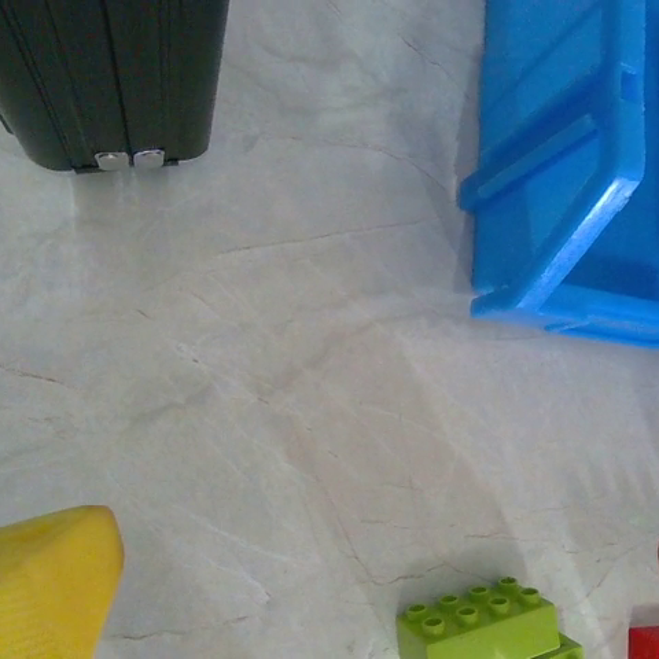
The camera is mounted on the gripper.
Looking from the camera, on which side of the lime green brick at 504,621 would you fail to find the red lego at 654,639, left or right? left
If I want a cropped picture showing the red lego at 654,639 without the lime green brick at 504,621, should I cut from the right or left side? left
